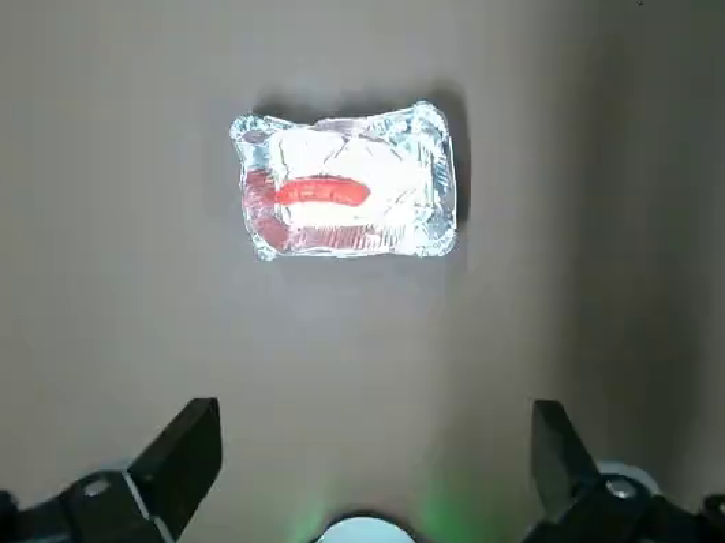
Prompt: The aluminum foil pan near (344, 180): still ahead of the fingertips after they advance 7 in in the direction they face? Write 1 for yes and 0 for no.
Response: 1

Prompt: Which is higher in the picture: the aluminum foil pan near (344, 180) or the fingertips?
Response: the aluminum foil pan near (344, 180)

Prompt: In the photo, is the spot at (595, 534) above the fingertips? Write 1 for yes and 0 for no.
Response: 0

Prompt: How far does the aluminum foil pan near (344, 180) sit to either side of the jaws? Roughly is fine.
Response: 3 in to the left

